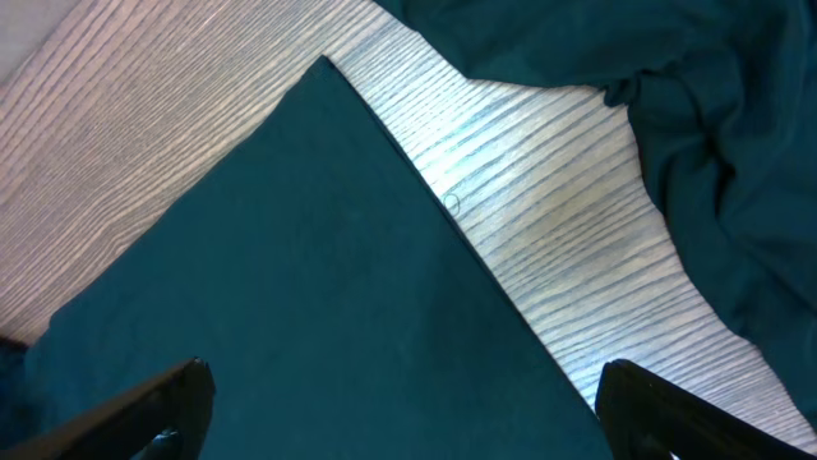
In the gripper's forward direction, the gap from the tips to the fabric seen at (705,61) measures 16.5 centimetres.
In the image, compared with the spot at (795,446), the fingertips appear higher.
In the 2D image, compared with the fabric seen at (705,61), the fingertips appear lower.
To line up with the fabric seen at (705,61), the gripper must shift right.
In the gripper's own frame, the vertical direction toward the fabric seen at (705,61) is up.
